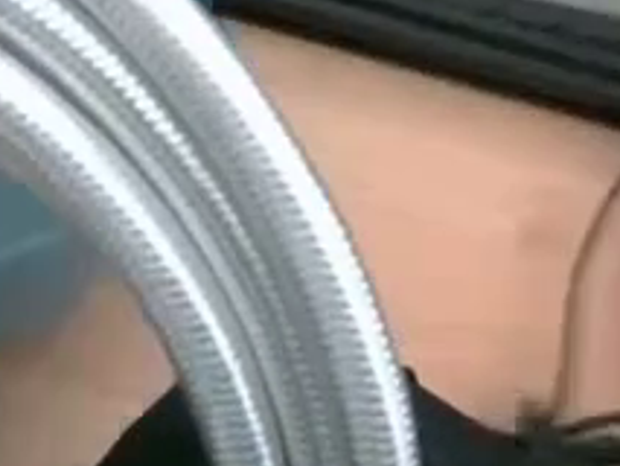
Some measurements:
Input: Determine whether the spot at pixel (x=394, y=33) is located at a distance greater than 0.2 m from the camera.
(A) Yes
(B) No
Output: A
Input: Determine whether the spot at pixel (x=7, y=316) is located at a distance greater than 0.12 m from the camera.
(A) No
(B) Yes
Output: B
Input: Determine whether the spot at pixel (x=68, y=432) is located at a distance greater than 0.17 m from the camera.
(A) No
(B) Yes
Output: B
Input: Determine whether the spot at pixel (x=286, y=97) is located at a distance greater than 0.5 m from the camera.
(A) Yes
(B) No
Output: B
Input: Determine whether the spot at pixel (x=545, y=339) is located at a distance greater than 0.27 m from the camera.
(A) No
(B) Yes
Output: B
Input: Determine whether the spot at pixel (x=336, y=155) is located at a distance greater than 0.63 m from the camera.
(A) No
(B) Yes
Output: A
